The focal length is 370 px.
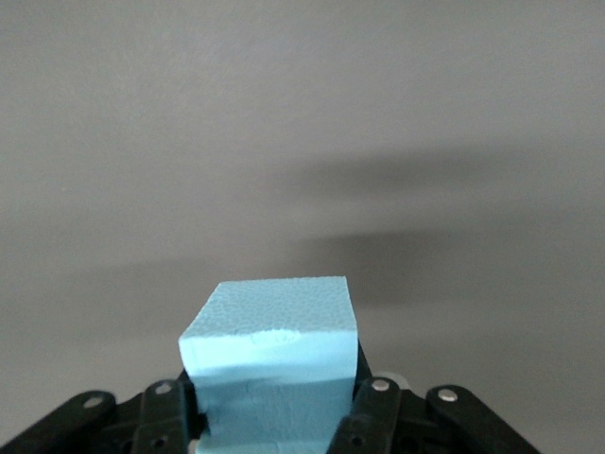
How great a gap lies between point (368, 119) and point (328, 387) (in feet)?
0.681

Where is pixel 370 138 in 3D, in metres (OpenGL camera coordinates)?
(0.049, 0.071, -0.280)

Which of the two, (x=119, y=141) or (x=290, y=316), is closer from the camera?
(x=290, y=316)

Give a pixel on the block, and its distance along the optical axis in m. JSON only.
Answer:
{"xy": [268, 364], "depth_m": 0.123}

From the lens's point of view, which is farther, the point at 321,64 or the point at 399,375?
the point at 399,375

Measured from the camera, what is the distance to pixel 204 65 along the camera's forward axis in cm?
26.5

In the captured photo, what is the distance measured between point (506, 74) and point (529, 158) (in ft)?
0.220

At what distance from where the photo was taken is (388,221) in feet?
0.986

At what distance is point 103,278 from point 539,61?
1.272ft

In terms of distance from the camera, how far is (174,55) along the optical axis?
0.862 ft

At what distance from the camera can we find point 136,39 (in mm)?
260

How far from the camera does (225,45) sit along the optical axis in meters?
0.260

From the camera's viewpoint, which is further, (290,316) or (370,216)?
(370,216)

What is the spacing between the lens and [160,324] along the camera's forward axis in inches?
13.20

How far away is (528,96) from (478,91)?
0.038 metres

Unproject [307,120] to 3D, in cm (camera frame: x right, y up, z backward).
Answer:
(0.2, 8.3, -27.6)

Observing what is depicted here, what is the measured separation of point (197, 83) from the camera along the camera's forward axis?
0.269 meters

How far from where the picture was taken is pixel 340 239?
306mm
